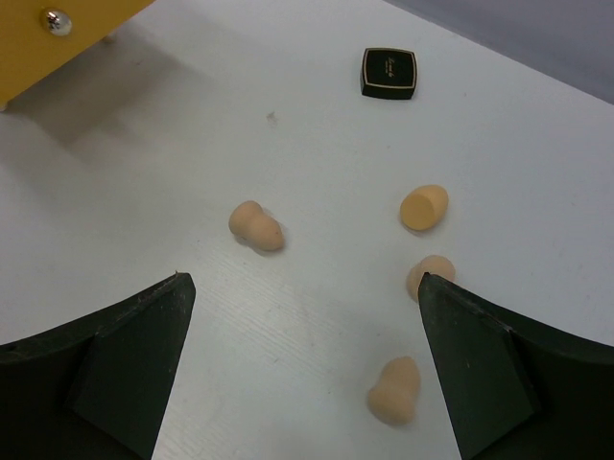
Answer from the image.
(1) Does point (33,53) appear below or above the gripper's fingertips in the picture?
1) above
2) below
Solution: 1) above
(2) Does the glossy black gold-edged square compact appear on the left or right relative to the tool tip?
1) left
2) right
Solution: 2) right
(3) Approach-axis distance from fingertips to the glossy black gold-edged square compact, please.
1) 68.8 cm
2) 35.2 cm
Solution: 2) 35.2 cm
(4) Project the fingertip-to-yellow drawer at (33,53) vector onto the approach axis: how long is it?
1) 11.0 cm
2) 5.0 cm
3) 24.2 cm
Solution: 3) 24.2 cm
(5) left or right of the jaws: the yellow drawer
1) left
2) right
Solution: 1) left
